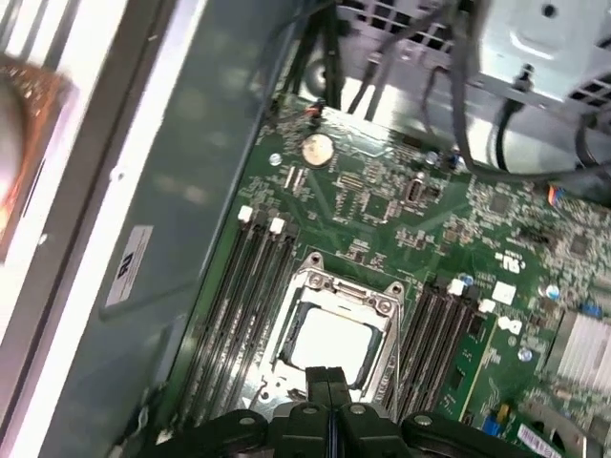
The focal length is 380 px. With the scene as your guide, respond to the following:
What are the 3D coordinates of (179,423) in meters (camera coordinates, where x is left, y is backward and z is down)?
(0.080, -0.240, 0.122)

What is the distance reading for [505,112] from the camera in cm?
25.2

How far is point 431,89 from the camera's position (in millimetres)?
259

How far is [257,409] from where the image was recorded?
244mm

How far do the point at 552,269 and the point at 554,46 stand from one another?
0.14 m

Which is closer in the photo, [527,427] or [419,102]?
[527,427]

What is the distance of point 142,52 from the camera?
0.311ft

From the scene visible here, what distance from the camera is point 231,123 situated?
0.20m

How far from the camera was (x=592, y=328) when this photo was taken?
0.23 metres

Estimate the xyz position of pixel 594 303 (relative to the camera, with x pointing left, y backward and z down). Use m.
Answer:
(-0.188, -0.242, 0.046)

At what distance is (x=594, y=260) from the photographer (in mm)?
243

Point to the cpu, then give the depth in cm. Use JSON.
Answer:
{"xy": [329, 342], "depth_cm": 23.6}

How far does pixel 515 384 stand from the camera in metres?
0.24

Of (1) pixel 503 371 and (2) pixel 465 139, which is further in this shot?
(1) pixel 503 371

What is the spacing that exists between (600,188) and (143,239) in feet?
0.94

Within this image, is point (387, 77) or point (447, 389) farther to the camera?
point (387, 77)

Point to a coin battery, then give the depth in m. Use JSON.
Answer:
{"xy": [317, 145], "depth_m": 0.240}

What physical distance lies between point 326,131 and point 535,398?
219 mm

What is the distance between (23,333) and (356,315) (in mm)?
178
